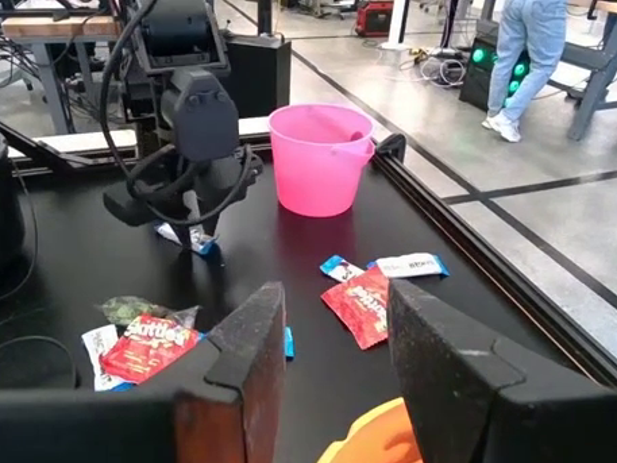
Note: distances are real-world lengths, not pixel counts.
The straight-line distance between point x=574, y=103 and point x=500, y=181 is 5.9 ft.
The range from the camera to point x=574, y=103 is 12.3 ft.
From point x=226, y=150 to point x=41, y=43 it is 6.6 ft.
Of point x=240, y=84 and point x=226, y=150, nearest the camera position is point x=226, y=150.
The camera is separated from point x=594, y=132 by 10.6 ft.
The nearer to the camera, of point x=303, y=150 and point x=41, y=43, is point x=303, y=150.
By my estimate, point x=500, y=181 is 8.4 ft from the camera.
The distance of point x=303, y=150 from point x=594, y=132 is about 11.4 ft.
